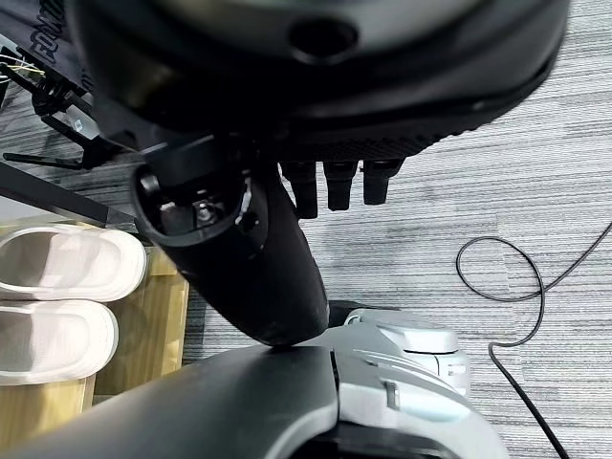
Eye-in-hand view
### How far back from the lens is the surface at column 303, row 254? Answer in inches.
3.6 inches

### Camera distance of the surface at column 560, row 93? Answer in inches.
21.2 inches

### Which is farther from the spot the photo was taken from, the surface at column 44, row 142 or the surface at column 598, row 171?
the surface at column 44, row 142

### Which is farther out, the surface at column 279, row 367 or the surface at column 65, row 374?
the surface at column 65, row 374

